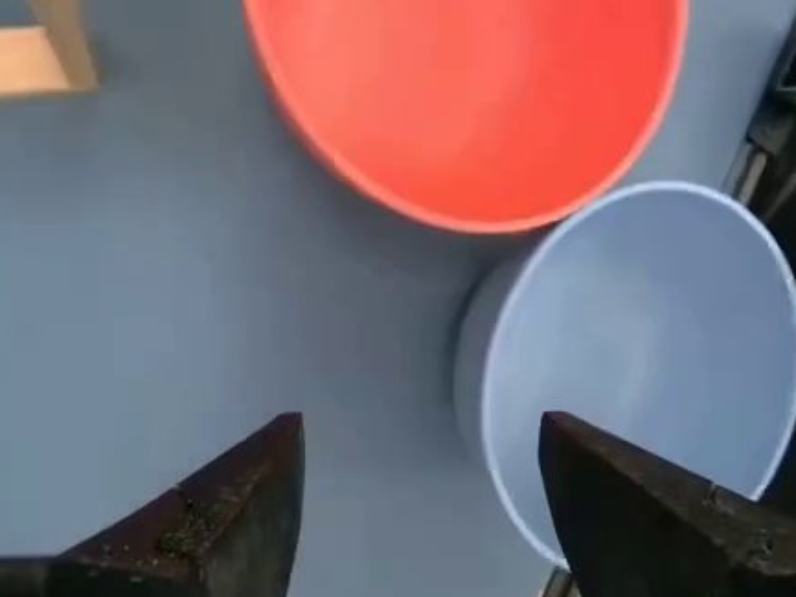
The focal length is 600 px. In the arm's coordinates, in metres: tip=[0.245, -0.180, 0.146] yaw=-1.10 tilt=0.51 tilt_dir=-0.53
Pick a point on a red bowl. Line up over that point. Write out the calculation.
Red bowl: at (466, 101)
Spot straight below the gripper: (247, 357)
Gap right in the image ≈ 0.095 m
Gap up in the image ≈ 0.107 m
Image right, in the arm's axes = (cos(yaw), sin(yaw)) = (cos(-1.10), sin(-1.10)) = (0.454, -0.891)
Image up, in the arm's axes = (-sin(yaw), cos(yaw)) = (0.891, 0.454)
Move = gap right * image right + gap up * image up = 0.095 * (0.454, -0.891) + 0.107 * (0.891, 0.454) = (0.138, -0.036) m
Goal = tip + move = (0.245, -0.180) + (0.138, -0.036) = (0.383, -0.216) m
Length of the move = sqrt(0.138^2 + (-0.036)^2) = 0.143 m
Already lined up (within 0.02 m)? 0.143 >= 0.02, so no
